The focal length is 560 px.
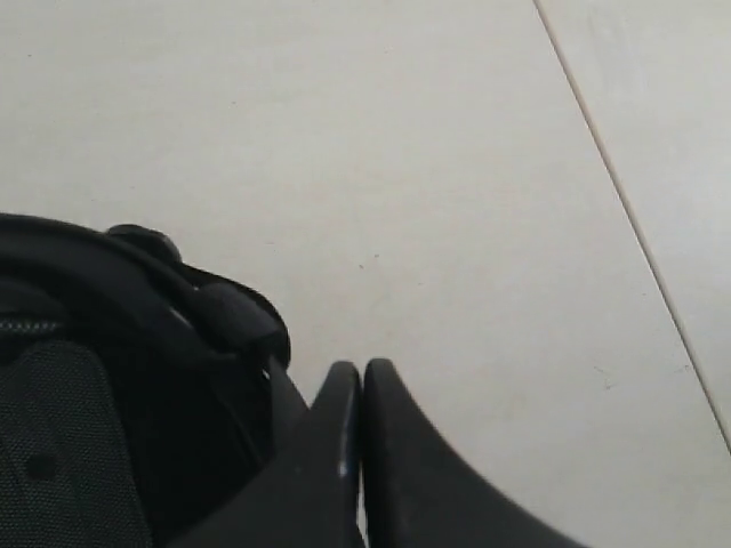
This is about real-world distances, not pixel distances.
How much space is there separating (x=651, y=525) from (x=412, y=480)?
334 millimetres

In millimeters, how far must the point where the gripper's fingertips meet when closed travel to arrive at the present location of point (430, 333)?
233

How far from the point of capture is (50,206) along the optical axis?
0.331 m

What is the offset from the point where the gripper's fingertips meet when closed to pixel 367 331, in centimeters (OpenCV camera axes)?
(0.3, 1.7, 22.1)

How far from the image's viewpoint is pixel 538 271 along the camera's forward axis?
0.376m

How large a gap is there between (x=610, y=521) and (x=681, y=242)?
7.77 inches

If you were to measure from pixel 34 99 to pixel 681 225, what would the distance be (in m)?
0.443

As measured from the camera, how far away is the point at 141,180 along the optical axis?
0.347 metres

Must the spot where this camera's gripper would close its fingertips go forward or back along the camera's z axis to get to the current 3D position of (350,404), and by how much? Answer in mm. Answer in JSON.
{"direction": "back", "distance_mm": 24}

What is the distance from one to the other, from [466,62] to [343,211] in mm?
159

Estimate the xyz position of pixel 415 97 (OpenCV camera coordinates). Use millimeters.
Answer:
(37, -110, 406)

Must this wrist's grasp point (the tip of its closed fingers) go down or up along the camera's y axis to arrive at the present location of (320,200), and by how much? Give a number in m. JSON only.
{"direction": "up", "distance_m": 0.065}

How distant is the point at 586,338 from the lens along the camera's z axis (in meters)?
0.366

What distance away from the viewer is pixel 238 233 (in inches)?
13.66

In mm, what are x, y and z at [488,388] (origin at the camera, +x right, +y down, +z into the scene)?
(76, 84, 343)

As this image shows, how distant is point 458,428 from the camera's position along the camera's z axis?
332mm

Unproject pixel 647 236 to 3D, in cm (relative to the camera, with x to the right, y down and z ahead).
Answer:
(20.0, -1.0, 40.1)

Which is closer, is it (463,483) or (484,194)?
(463,483)

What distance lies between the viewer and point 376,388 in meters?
0.102

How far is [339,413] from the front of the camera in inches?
3.64

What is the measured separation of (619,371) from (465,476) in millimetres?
328

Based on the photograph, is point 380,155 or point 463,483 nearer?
point 463,483

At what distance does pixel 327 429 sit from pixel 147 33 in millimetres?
369

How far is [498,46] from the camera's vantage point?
0.436 meters
